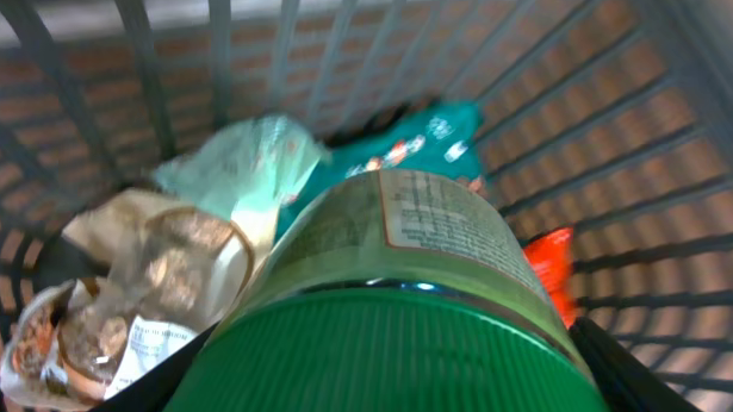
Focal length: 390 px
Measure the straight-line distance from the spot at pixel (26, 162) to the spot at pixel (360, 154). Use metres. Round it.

about 0.20 m

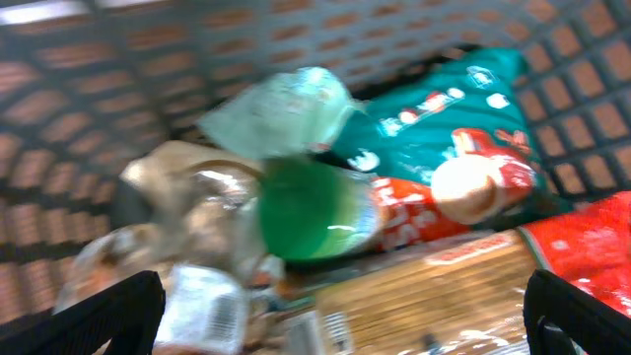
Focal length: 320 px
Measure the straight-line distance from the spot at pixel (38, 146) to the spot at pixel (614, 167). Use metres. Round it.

about 0.37 m

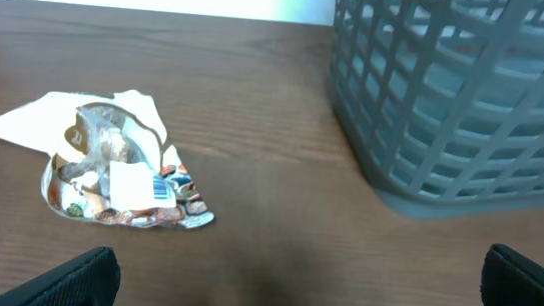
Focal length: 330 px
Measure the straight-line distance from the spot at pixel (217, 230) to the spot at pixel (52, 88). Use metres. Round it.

about 0.29 m

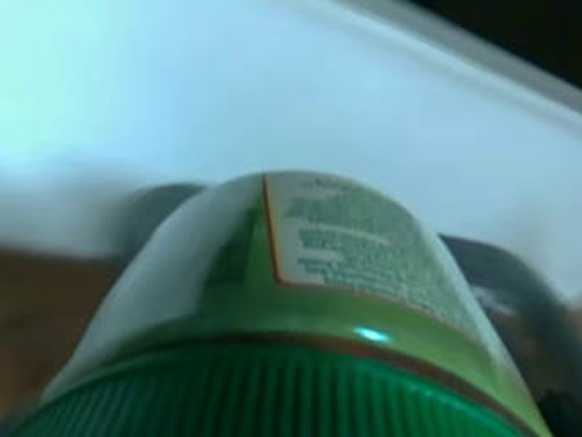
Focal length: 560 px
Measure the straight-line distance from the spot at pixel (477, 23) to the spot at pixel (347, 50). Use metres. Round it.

about 0.24 m

